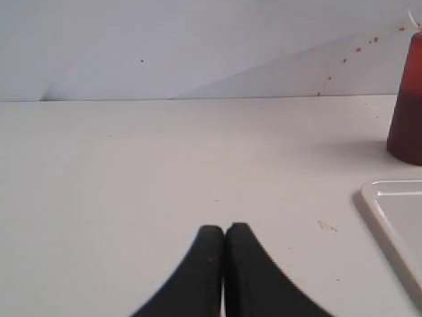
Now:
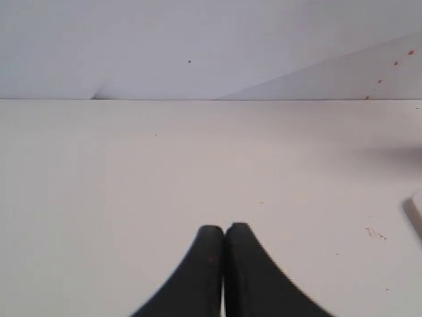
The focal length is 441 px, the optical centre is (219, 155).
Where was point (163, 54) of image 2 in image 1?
[114, 53]
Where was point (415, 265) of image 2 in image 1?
[364, 255]
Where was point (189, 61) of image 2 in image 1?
[141, 60]
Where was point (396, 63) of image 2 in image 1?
[344, 60]
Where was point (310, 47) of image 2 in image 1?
[262, 45]
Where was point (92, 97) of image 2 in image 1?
[41, 99]
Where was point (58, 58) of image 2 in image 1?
[3, 58]
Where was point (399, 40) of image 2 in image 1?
[347, 38]
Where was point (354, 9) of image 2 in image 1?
[302, 8]
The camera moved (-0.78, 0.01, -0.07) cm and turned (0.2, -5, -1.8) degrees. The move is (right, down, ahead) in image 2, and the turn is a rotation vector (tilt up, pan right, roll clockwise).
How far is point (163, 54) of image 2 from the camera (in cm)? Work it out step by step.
Match in image 1: (114, 53)
Lens distortion: small
Corrected for the turn = (114, 53) rotated by (-0.2, 5, 1.8) degrees = (157, 54)
Disparity in x = 157 - 163 = -6 px, too small to triangulate
Depth: about 64.4 cm
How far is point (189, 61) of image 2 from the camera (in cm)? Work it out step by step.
Match in image 1: (141, 60)
Lens distortion: small
Corrected for the turn = (141, 60) rotated by (-0.2, 5, 1.8) degrees = (183, 61)
Disparity in x = 183 - 189 = -6 px, too small to triangulate
Depth: about 65.1 cm
